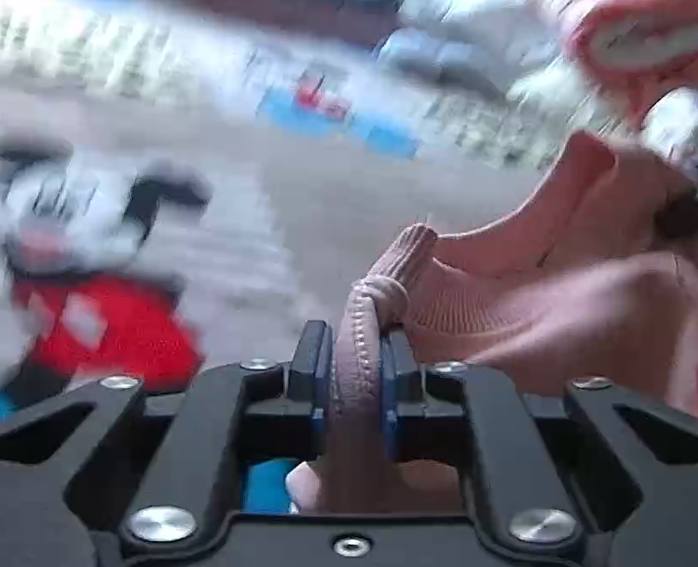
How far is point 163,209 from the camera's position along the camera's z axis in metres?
0.40

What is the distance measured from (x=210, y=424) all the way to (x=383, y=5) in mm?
1310

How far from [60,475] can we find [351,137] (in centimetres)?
62.2

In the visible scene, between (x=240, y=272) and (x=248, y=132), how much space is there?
248mm

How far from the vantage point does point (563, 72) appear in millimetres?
1101

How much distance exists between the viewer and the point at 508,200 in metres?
0.65

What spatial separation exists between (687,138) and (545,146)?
17.05 inches

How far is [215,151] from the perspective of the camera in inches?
20.07

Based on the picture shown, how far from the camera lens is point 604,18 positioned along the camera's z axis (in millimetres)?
925

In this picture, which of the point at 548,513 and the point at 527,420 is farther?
the point at 527,420

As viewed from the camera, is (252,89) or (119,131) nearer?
(119,131)

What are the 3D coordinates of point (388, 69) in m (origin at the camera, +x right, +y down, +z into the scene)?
(0.071, -0.381, 1.098)

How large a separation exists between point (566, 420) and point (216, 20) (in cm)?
108.3

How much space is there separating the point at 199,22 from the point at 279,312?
0.78 m

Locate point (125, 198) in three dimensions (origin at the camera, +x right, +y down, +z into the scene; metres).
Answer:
(-0.145, -0.052, 0.395)

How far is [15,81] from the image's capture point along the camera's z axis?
50.4cm

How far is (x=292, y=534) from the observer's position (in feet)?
0.21

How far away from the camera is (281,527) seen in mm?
66

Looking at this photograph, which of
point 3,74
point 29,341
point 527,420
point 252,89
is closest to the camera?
point 527,420

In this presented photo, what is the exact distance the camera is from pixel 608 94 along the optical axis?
3.277 feet

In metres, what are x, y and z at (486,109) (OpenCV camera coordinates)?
(0.235, -0.292, 1.043)

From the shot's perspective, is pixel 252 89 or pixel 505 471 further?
pixel 252 89

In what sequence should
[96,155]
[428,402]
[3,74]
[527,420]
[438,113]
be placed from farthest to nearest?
1. [438,113]
2. [3,74]
3. [96,155]
4. [428,402]
5. [527,420]
